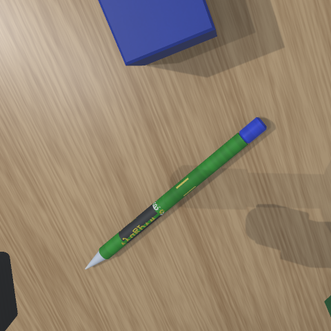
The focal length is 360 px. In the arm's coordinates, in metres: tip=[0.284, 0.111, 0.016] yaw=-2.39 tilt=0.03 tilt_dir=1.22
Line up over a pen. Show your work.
Pen: at (180, 190)
Going straight down, the gripper lands at: (216, 180)
Error right in the image ≈ -0.018 m
Error up in the image ≈ -0.003 m
Image right, in the arm's axes = (cos(yaw), sin(yaw)) = (cos(-2.39), sin(-2.39)) = (-0.731, -0.683)
Image up, in the arm's axes = (-sin(yaw), cos(yaw)) = (0.683, -0.731)
Move = error right × image right + error up × image up = -0.018 × (-0.731, -0.683) + (-0.003) × (0.683, -0.731) = (0.011, 0.014) m
Goal = tip + move = (0.284, 0.111) + (0.011, 0.014) = (0.295, 0.125) m
Distance to move = √(0.011² + 0.014²) = 0.018 m
Already lined up (within 0.02 m)? 0.018 < 0.02, so yes
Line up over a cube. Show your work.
Cube: at (156, 27)
Going straight down, the gripper lands at: (216, 180)
Error right in the image ≈ -0.023 m
Error up in the image ≈ 0.071 m
Image right, in the arm's axes = (cos(yaw), sin(yaw)) = (cos(-2.39), sin(-2.39)) = (-0.731, -0.683)
Image up, in the arm's axes = (-sin(yaw), cos(yaw)) = (0.683, -0.731)
Move = error right × image right + error up × image up = -0.023 × (-0.731, -0.683) + 0.071 × (0.683, -0.731) = (0.065, -0.036) m
Goal = tip + move = (0.284, 0.111) + (0.065, -0.036) = (0.349, 0.075) m
Distance to move = √(0.065² + (-0.036)²) = 0.074 m
Already lined up (within 0.02 m)? 0.074 ≥ 0.02, so no
